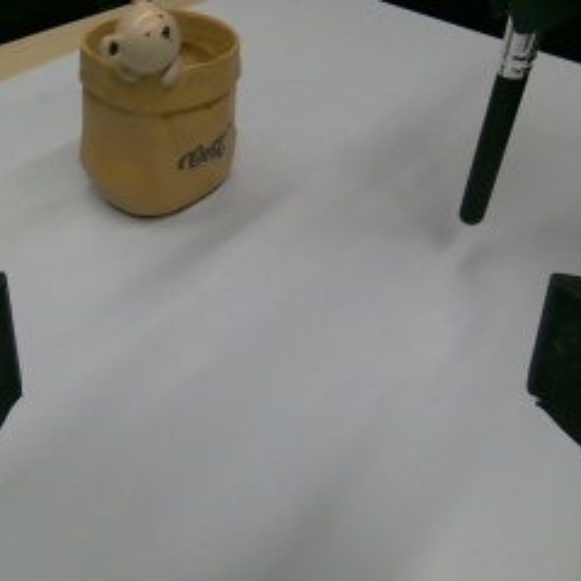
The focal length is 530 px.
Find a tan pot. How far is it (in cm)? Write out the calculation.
Location: (160, 131)
Opposite edges: (83, 112), (233, 112)
Span in the image = 233 - 83 = 150 px
Real span ≈ 7.2 cm
Distance from the camera = focal length * real span / span in the image = 530 * 7.2 / 150 = 25.4 cm
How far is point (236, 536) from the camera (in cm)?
16.8
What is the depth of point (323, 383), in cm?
21.1
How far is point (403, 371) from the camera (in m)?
0.217
